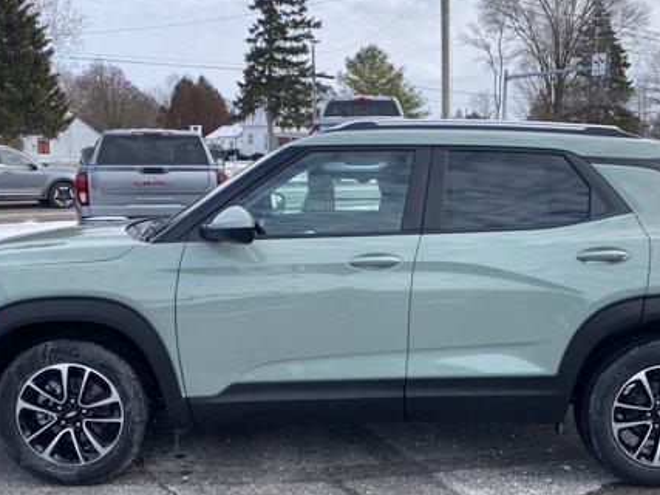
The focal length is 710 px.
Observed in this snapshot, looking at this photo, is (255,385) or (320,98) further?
(320,98)

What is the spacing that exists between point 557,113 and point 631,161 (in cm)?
5493

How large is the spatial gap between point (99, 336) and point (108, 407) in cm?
35

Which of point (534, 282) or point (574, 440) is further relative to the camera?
point (574, 440)

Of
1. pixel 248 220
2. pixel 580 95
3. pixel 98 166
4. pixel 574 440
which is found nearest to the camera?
pixel 248 220

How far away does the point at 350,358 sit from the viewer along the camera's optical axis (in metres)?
3.39

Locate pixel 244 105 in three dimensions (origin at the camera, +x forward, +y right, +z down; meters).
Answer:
(61.41, -7.20, -12.00)

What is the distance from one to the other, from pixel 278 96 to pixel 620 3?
2754 cm

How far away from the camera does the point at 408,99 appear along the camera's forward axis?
72.8 metres

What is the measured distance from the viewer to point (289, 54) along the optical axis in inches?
2394

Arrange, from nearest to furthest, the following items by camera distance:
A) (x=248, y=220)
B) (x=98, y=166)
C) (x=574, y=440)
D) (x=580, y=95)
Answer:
1. (x=248, y=220)
2. (x=574, y=440)
3. (x=98, y=166)
4. (x=580, y=95)

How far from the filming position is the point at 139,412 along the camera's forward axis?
3.46m

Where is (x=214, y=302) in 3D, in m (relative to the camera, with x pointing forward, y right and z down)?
(3.36, -0.55, 0.26)

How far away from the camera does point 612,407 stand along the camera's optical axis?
3.42 metres

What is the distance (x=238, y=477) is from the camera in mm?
3619

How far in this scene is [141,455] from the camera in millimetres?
3860

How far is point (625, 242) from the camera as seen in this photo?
3370 millimetres

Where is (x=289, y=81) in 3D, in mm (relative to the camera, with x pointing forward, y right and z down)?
(60248, -3321, -13846)

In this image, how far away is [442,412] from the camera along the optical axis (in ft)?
11.3

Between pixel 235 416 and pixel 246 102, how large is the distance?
5961 cm

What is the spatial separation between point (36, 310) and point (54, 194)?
675 inches

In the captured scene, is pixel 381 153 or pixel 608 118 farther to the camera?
pixel 608 118

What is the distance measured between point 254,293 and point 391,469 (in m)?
1.24
